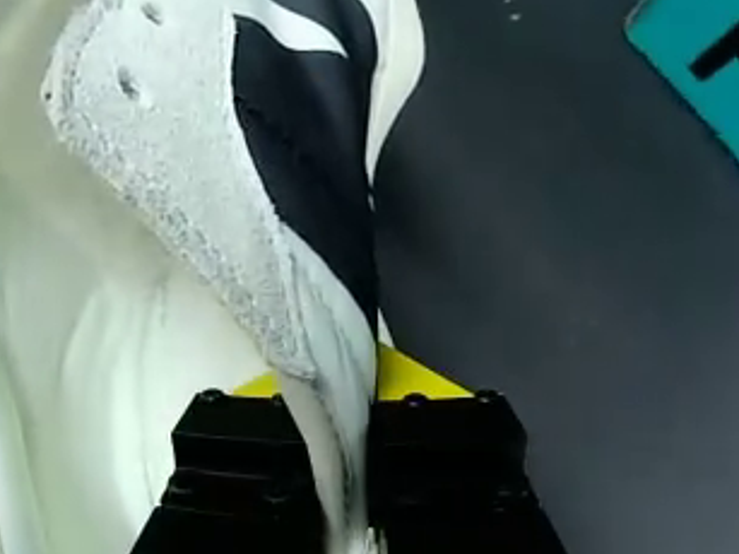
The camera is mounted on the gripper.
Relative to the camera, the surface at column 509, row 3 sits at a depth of 29.7cm.
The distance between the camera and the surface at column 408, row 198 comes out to 29.3cm.
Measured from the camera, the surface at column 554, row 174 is 29.3cm away.
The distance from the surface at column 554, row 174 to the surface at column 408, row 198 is 9.2cm.
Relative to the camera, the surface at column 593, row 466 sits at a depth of 28.7cm.
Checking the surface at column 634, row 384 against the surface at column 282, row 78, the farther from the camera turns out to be the surface at column 634, row 384.
